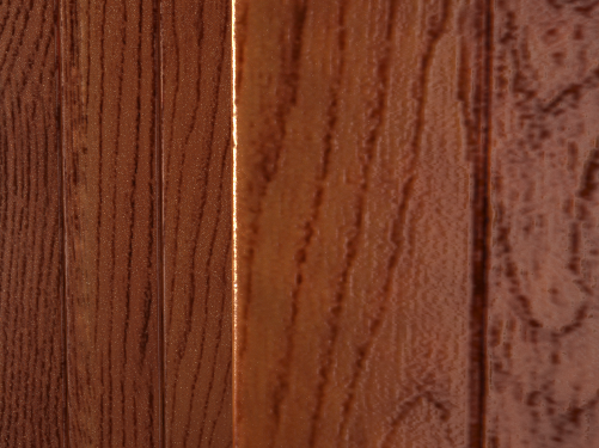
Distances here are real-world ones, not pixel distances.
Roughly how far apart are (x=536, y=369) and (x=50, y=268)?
838 millimetres

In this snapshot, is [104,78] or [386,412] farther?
[104,78]

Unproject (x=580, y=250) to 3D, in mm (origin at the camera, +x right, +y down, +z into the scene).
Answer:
(97, 9, 379)

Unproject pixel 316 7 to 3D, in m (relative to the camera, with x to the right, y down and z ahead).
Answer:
(0.01, -0.08, 0.39)

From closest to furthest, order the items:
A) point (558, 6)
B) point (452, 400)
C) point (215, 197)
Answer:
point (558, 6), point (452, 400), point (215, 197)

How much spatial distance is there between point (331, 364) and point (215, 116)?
2.19 ft

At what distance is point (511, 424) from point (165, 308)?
2.45 feet

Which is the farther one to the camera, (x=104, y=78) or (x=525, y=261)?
(x=104, y=78)

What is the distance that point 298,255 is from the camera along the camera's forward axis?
16.3 inches

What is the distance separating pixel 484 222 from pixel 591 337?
0.05 m

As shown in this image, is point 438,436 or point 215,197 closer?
point 438,436

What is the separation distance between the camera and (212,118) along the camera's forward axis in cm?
106

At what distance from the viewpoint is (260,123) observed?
0.41 meters

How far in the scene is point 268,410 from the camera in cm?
43

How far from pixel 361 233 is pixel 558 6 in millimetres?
108

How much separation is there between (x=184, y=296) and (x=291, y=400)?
687 millimetres

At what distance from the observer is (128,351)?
1.13m

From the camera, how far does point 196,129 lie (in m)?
1.07

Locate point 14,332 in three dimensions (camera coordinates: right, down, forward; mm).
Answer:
(-318, 122, 1179)

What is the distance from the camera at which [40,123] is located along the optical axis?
1.12m

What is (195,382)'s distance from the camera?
1114 mm

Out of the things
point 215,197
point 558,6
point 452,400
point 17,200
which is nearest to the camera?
point 558,6

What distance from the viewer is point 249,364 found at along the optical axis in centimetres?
43
